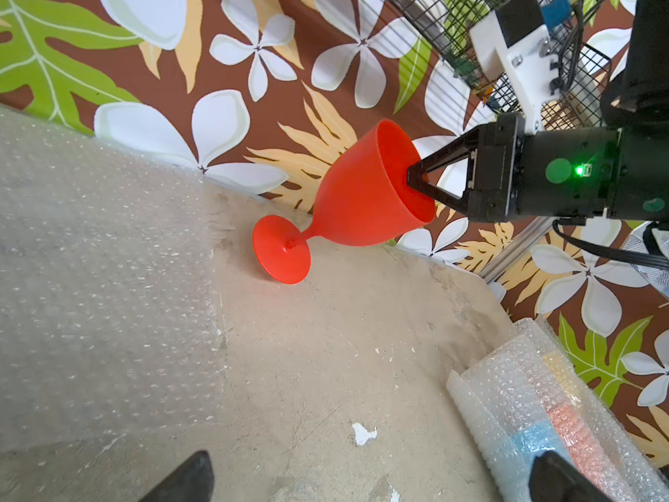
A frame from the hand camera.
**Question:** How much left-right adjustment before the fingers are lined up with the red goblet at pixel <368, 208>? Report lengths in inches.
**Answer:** left: 0.2

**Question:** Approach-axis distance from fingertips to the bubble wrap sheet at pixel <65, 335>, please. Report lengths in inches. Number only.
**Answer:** 4.9

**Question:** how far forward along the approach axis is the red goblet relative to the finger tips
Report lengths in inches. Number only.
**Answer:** 8.0

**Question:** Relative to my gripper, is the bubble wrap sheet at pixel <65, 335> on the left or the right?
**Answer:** left

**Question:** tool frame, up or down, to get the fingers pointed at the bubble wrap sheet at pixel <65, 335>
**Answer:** down

